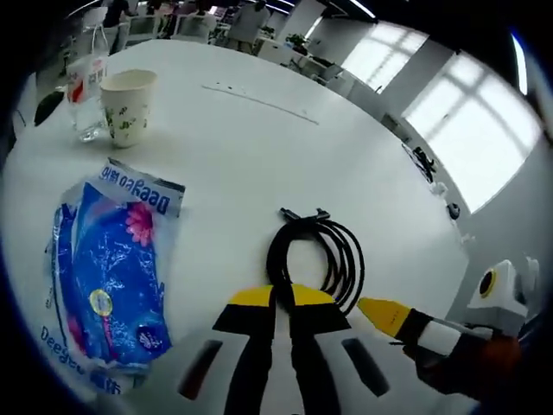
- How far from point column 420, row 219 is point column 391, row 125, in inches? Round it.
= 71
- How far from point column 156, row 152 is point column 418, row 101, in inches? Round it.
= 119
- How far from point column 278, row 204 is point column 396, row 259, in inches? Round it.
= 9
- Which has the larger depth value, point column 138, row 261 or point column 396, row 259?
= point column 396, row 259
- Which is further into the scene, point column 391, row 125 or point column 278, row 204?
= point column 391, row 125
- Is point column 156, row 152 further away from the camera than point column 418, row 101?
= No
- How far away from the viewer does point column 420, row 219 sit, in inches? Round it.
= 17
